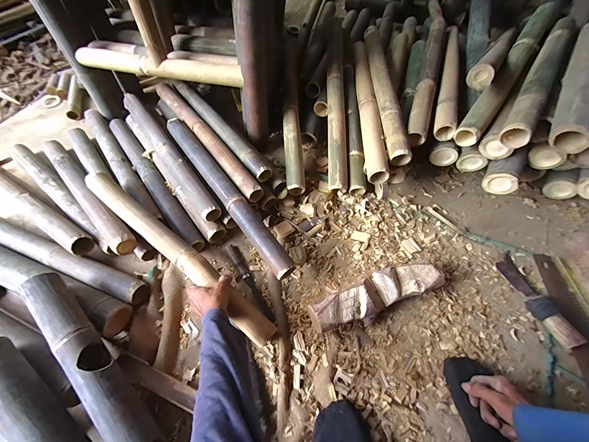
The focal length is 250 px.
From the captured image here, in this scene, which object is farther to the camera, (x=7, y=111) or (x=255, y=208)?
(x=7, y=111)

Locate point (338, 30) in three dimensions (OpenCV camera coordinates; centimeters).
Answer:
(15.6, -67.2, 87.8)

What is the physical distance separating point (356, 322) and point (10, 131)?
1511mm

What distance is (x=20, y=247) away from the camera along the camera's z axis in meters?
0.67

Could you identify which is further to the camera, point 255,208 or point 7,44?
point 7,44

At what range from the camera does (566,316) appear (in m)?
0.56

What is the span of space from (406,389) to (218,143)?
79.7 cm

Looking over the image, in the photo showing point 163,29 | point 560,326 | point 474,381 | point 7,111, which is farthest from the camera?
point 7,111

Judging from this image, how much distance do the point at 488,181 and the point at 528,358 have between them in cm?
42.3

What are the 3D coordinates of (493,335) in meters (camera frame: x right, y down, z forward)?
(0.457, 0.262, 0.571)

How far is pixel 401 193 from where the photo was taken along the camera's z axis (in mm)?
774

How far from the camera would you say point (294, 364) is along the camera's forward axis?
0.56 meters

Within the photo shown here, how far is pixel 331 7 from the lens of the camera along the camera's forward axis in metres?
1.12

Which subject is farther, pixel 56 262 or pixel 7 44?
pixel 7 44

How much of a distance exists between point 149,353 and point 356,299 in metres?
0.48

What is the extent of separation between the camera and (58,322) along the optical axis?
497mm

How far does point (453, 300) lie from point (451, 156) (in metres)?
0.40

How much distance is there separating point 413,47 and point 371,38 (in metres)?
0.19

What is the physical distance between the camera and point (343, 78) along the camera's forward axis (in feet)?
2.74

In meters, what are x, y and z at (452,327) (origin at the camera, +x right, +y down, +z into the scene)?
(0.369, 0.249, 0.583)

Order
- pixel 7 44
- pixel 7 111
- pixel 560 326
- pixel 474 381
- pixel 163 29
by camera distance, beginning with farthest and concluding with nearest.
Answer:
pixel 7 44, pixel 7 111, pixel 163 29, pixel 560 326, pixel 474 381

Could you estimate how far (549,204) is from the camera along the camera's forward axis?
0.73 metres

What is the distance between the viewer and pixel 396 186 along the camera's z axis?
2.597 feet
